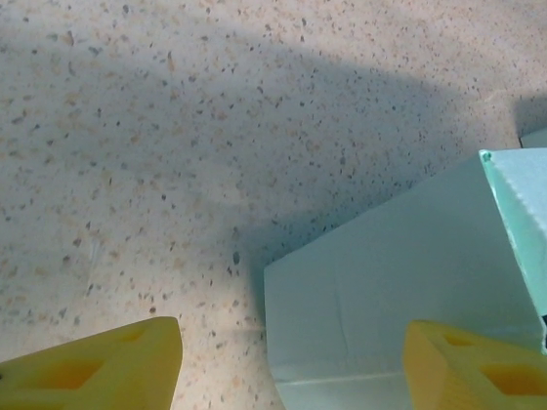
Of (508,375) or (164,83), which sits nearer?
(508,375)

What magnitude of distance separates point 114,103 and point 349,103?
131mm

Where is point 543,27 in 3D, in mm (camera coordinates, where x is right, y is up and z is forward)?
(290, 190, 390)

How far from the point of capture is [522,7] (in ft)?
1.220

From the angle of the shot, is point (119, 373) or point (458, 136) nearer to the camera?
point (119, 373)

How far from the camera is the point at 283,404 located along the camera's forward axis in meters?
0.173

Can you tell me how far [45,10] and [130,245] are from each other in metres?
0.099

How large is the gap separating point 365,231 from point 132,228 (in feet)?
0.299

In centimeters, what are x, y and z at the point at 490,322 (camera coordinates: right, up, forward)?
(4.9, -2.7, 8.4)

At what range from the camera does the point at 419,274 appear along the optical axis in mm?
103

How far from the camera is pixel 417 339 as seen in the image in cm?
8.4

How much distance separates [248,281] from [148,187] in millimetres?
60

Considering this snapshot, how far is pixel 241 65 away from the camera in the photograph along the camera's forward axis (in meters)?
0.192

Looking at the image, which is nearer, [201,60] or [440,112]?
[201,60]

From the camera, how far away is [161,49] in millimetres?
172

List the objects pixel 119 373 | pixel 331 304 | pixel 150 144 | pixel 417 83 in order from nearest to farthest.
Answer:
pixel 119 373, pixel 331 304, pixel 150 144, pixel 417 83

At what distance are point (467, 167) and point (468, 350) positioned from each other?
0.047 metres

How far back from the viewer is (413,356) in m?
0.088

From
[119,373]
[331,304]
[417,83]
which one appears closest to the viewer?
[119,373]

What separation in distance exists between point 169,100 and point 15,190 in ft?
0.230

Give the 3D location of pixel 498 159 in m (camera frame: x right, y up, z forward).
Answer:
(0.058, 0.012, 0.094)

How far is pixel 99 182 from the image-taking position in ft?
0.492

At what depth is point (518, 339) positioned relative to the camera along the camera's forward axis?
7.9cm
